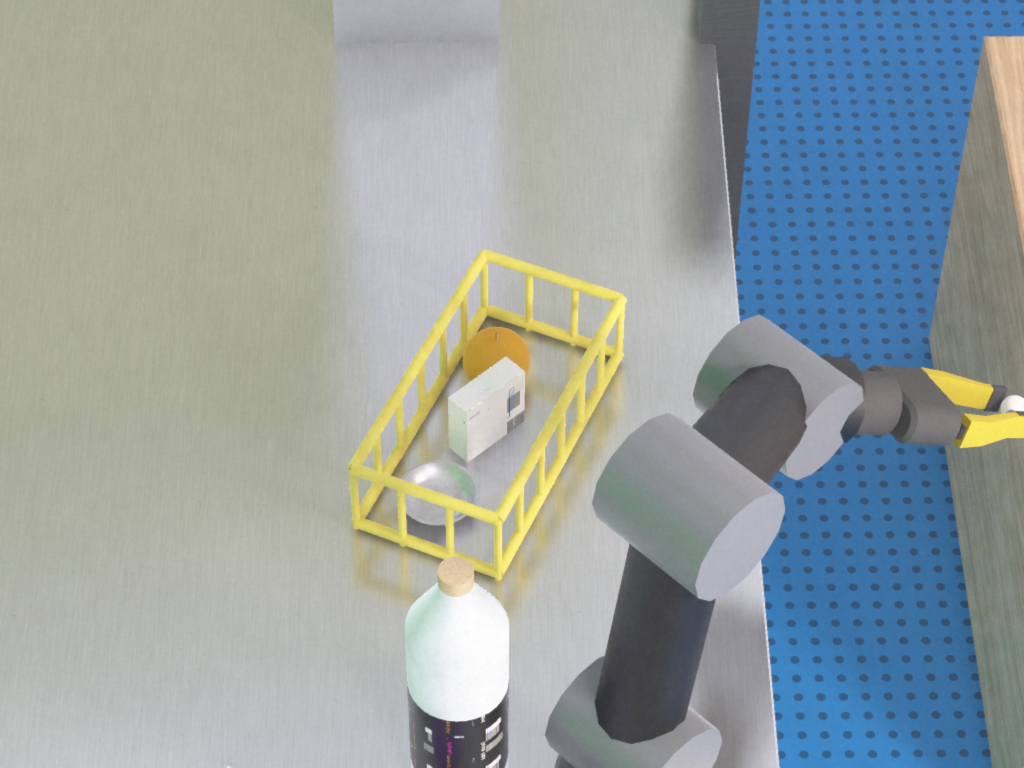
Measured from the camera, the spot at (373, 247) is 2.9 metres away.
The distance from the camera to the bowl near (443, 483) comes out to 2.7 metres.
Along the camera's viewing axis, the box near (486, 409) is 2.7 metres out.
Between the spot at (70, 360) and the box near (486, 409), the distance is 0.4 metres.
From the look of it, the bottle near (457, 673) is 2.3 metres from the camera.
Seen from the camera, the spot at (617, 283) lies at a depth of 2.9 metres.
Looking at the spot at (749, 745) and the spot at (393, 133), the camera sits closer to the spot at (749, 745).
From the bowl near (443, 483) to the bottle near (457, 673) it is 0.4 metres.
